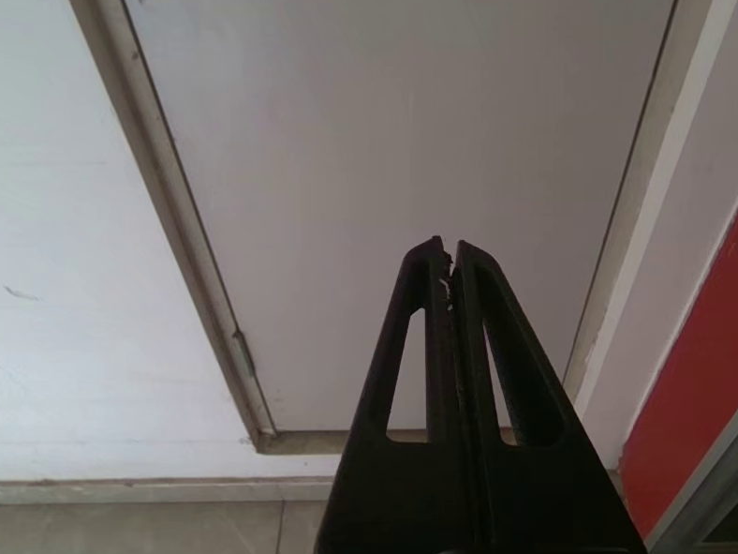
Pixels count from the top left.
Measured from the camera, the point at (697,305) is 77 cm away.
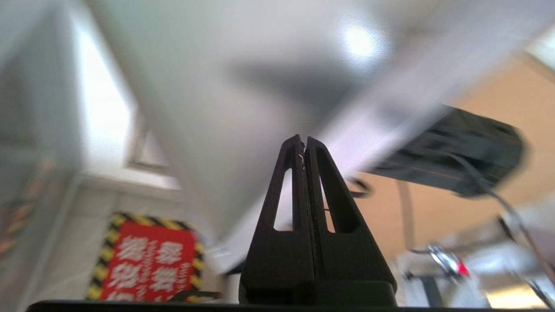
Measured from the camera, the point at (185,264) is 144 cm away.
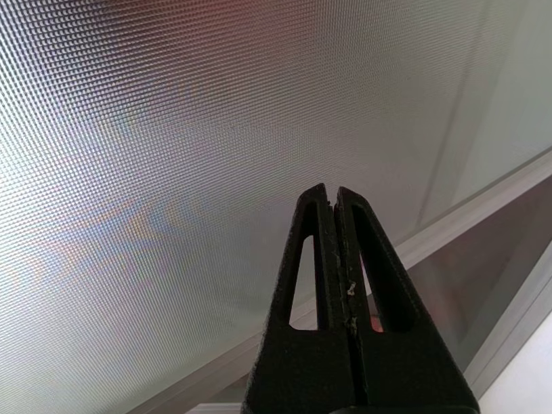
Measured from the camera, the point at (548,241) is 56 cm away.
